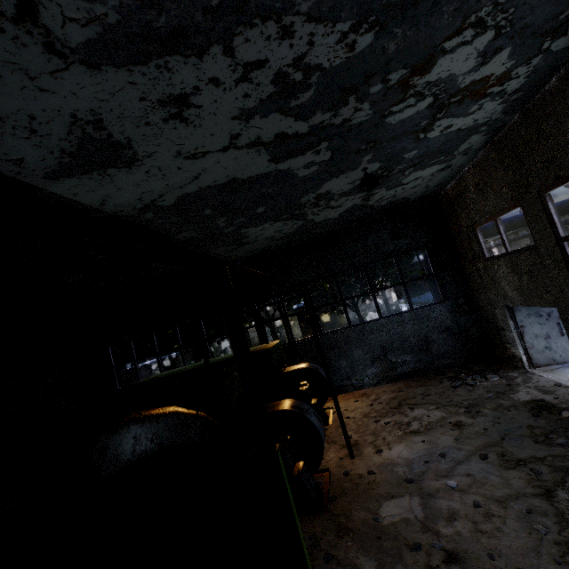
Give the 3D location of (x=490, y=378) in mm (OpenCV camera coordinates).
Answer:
(6782, 3091, 9375)

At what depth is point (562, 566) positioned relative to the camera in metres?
3.56

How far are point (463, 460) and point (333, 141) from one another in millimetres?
7061

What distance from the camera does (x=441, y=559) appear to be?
407 cm

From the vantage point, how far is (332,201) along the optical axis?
8828 millimetres

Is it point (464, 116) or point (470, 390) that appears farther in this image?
point (470, 390)

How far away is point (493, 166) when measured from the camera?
7957 mm

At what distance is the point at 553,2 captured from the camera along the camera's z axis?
3725mm

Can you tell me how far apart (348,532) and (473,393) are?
20.2ft

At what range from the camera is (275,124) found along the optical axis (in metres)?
4.52

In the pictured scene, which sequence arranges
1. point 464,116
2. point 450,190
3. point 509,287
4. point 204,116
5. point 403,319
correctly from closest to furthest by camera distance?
point 204,116, point 464,116, point 509,287, point 450,190, point 403,319

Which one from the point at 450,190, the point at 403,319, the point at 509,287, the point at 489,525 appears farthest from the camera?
the point at 403,319

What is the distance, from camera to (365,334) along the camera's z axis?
39.8 feet

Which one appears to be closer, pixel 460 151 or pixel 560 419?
pixel 560 419

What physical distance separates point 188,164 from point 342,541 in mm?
6979

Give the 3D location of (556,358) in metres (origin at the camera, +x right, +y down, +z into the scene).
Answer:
(8.68, 2.37, 9.09)

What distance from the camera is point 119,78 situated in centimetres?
307

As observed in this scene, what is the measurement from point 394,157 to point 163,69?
5.66m

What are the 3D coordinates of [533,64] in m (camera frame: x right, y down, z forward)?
(4.31, -3.80, 4.92)

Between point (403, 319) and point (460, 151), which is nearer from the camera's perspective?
point (460, 151)

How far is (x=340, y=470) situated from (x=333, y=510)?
129cm

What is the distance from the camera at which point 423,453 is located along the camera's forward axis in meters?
6.58

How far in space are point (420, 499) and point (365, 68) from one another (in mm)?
7229
